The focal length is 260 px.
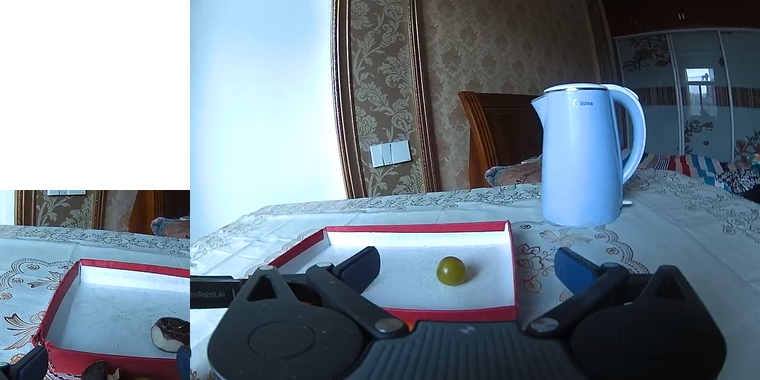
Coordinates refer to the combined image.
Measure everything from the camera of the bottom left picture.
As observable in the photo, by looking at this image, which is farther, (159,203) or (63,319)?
(159,203)

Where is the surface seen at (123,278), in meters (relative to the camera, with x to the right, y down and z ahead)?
(0.040, -0.010, 0.370)

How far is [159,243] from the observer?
0.611m

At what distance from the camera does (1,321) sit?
28.0 centimetres

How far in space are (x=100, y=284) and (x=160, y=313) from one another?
0.098m

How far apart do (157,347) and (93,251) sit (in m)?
0.285

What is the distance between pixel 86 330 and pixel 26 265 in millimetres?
204

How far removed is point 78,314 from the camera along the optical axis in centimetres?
30.3

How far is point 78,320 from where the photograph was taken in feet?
0.954

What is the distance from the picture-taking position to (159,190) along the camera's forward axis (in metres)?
1.231

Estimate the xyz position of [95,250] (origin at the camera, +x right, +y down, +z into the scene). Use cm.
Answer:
(0.1, -6.7, 51.4)

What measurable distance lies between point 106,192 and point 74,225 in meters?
0.250

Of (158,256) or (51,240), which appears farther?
(51,240)

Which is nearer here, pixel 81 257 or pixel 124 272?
pixel 124 272

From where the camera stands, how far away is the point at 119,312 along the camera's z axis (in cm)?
31.2

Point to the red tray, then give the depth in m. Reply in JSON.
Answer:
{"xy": [151, 368], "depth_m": 0.198}

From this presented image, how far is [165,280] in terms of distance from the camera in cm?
36.7

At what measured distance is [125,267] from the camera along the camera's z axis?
0.367 meters
